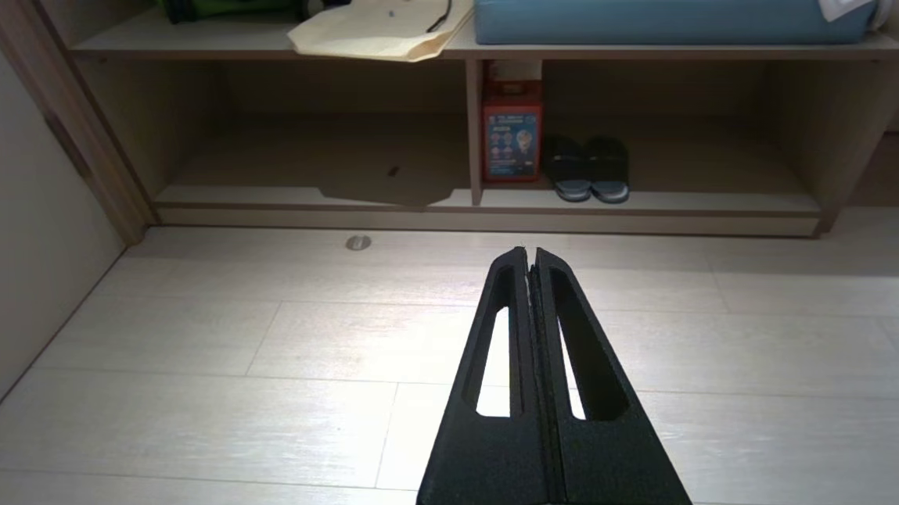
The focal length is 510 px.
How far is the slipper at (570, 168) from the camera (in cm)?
121.7
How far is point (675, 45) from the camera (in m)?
0.939
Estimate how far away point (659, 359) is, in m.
0.942
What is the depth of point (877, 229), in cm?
120.4
